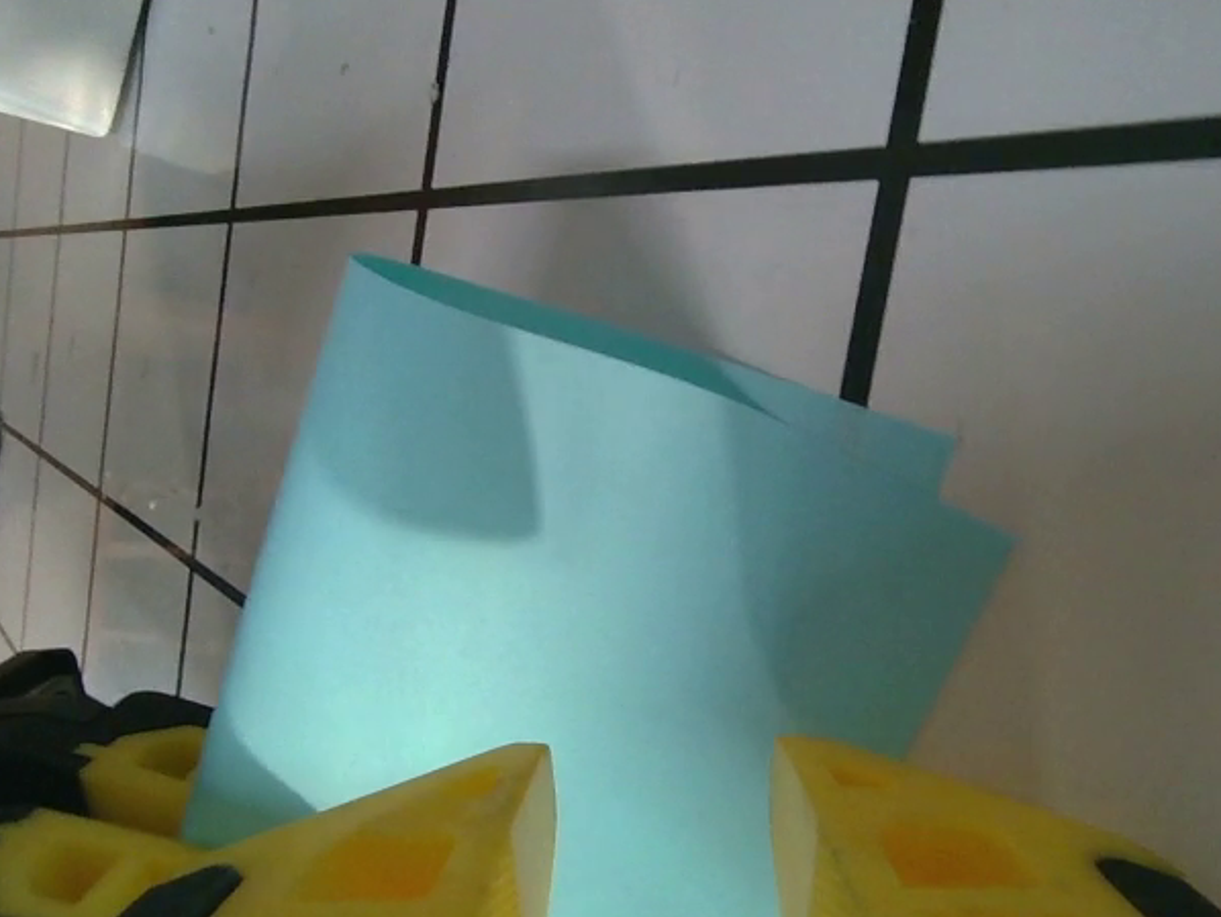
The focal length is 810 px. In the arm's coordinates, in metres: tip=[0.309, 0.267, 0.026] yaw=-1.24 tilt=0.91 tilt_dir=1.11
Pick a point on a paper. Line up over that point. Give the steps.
Paper: at (582, 621)
Spot straight below the gripper: (719, 765)
Offset right in the picture ~ -0.015 m
Offset up in the picture ~ 0.018 m
Picture right, in the arm's axes = (cos(yaw), sin(yaw)) = (cos(-1.24), sin(-1.24)) = (0.325, -0.946)
Picture up, in the arm's axes = (-sin(yaw), cos(yaw)) = (0.946, 0.325)
Move = offset right * picture right + offset up * picture up = -0.015 * (0.325, -0.946) + 0.018 * (0.946, 0.325) = (0.012, 0.020) m
New position = tip + move = (0.309, 0.267) + (0.012, 0.020) = (0.321, 0.287) m
Distance to move = sqrt(0.012**2 + 0.020**2) = 0.023 m
Lined up before the move (within 0.02 m)? 0.023 >= 0.02, so no
